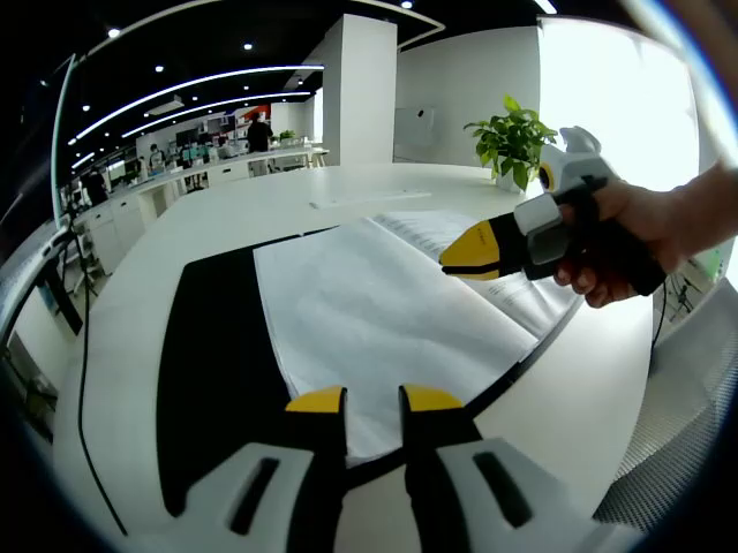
Operator: How much larger is the depth of the point at (348, 69) than that of the point at (483, 363)? Tell me briefly.
Robot: 6 feet more distance.
Operator: What is the depth value of the point at (420, 96)? Answer in a sentence.
Robot: That's 9 feet.
Operator: Please report the distance between the lens and the point at (375, 72). Answer in a sentence.
Robot: That's 7 feet.
Operator: Depth to the point at (226, 172), please. Tell me briefly.
Robot: 6 feet or so.
Operator: Which is the closer of the two, the point at (347, 457) or the point at (355, 334)? Answer in a sentence.
Robot: The point at (347, 457) sits closer.
Operator: dist the point at (348, 69) to the point at (226, 172)? Answer in a sentence.
Robot: I get 6 feet.
